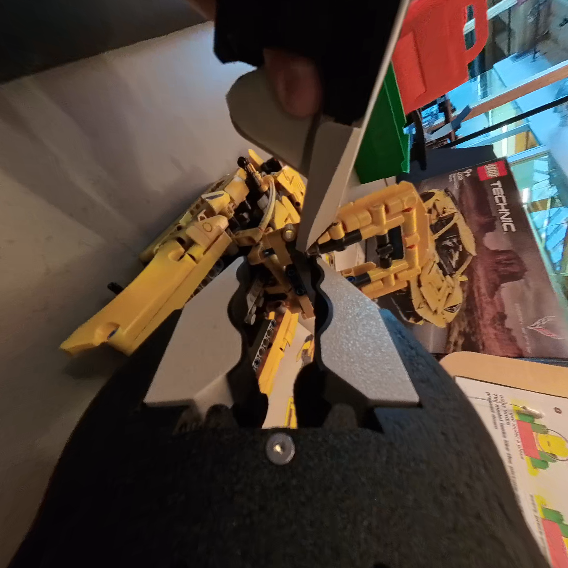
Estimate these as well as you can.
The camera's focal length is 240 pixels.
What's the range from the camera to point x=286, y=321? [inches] 7.5 inches, roughly.
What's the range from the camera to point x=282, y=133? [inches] 3.8 inches, roughly.
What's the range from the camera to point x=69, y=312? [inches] 4.8 inches, roughly.
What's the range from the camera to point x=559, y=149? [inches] 166.3 inches, roughly.
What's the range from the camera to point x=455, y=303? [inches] 15.4 inches, roughly.
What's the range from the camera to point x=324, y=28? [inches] 2.8 inches, roughly.
